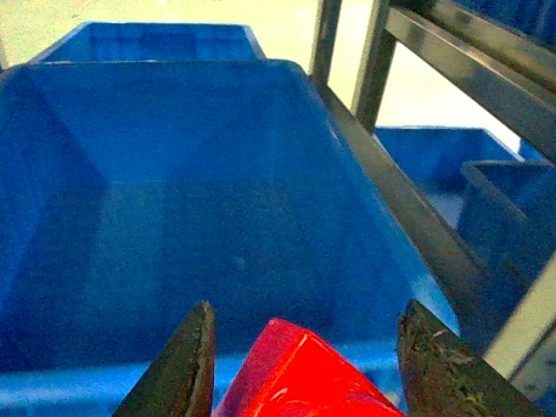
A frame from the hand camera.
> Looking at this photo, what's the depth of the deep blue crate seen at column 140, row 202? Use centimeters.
roughly 59.7 centimeters
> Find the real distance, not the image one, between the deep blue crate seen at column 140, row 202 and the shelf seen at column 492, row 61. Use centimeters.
roughly 47.3 centimeters
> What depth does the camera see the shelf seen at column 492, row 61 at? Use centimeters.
roughly 62.1 centimeters
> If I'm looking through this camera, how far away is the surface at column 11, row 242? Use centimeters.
roughly 45.8 centimeters
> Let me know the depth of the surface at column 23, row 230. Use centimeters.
roughly 48.7 centimeters
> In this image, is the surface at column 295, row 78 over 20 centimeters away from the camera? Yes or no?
yes
